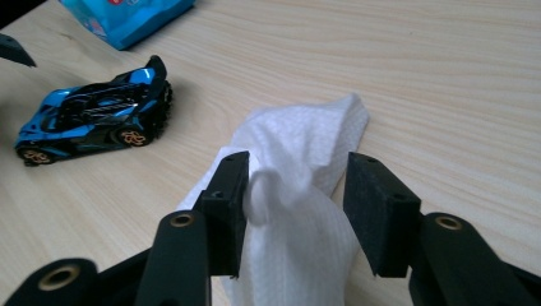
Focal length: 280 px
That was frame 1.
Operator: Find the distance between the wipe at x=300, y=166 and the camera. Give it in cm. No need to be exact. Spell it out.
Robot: fifteen centimetres
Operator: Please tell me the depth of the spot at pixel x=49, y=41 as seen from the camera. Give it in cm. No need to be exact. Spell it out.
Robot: thirty-eight centimetres
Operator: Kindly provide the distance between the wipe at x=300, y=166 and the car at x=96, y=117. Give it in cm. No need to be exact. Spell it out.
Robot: sixteen centimetres
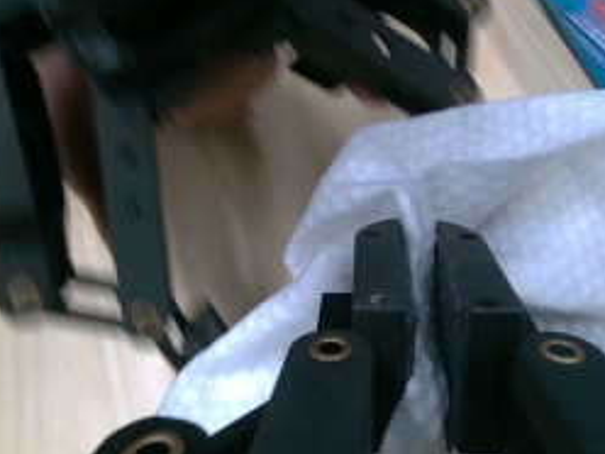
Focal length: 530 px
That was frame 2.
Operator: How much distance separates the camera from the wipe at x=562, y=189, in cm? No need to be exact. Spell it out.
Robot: ten centimetres
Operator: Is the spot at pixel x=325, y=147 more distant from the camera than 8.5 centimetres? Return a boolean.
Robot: true
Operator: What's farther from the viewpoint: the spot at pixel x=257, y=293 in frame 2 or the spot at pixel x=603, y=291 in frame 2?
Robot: the spot at pixel x=257, y=293 in frame 2
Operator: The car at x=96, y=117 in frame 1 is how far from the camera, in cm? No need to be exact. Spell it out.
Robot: twenty-one centimetres
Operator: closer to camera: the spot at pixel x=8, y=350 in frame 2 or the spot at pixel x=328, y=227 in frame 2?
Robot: the spot at pixel x=328, y=227 in frame 2
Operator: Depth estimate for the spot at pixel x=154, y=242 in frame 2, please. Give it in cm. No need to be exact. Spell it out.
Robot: eleven centimetres
